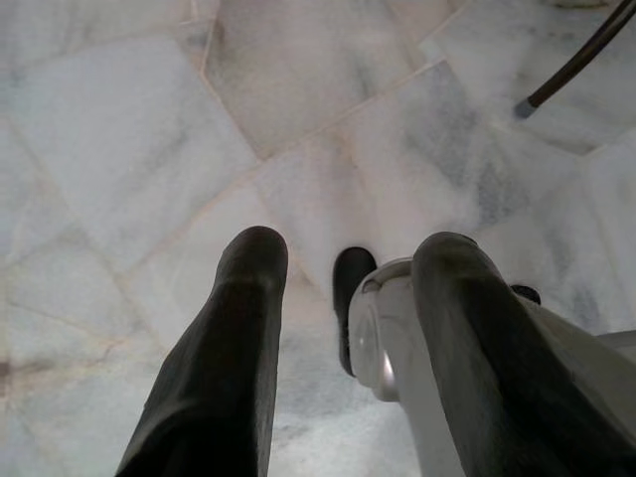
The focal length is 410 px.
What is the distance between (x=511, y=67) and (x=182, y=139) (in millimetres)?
533

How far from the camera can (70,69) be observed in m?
0.637

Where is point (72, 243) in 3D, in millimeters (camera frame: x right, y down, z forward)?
(-387, 7, 636)

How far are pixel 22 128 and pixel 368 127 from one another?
1.784ft

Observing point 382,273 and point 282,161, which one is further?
point 282,161

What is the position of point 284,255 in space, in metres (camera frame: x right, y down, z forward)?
(-0.008, 0.004, 0.101)

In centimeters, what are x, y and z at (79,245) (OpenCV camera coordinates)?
(-37.6, 1.1, 63.6)

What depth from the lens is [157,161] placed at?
0.634m

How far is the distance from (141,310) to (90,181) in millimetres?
218

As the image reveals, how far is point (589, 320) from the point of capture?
0.637m

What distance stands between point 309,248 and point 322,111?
21.6 cm

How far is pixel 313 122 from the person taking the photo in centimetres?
63.5

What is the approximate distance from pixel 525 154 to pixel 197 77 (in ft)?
1.745

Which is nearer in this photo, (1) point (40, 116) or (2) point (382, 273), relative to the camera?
(2) point (382, 273)

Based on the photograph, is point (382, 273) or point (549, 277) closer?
point (382, 273)

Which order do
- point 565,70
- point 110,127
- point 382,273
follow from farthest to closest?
point 110,127, point 565,70, point 382,273

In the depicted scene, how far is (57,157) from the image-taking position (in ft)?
2.088

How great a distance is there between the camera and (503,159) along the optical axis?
0.637m

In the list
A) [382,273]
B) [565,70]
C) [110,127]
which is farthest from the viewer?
[110,127]

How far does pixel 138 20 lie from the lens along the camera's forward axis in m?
0.637

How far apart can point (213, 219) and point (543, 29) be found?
1.982 ft

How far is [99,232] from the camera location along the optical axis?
2.085 feet

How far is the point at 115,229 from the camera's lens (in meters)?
0.635
